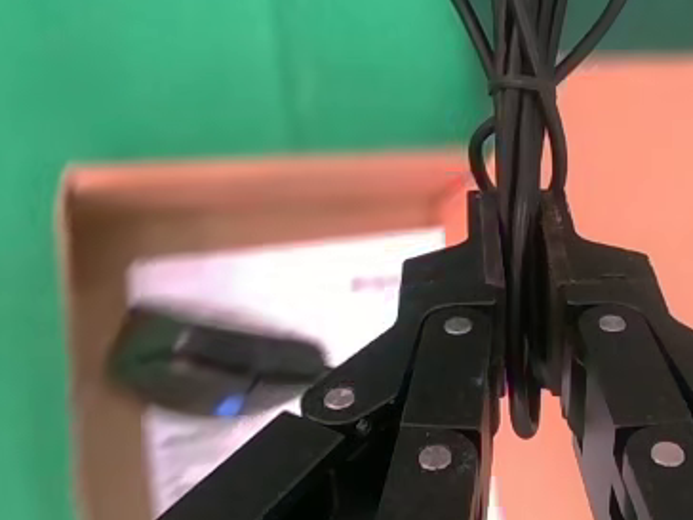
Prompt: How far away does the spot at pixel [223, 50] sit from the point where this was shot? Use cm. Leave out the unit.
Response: 42.1

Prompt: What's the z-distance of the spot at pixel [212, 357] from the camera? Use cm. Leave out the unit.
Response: 37.3

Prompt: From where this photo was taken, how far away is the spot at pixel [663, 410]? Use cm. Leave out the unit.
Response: 9.1

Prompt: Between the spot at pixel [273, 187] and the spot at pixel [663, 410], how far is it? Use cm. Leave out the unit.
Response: 30.5

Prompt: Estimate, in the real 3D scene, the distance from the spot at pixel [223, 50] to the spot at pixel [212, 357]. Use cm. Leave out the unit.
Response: 15.4

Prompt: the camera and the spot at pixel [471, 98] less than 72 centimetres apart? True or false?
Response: True.

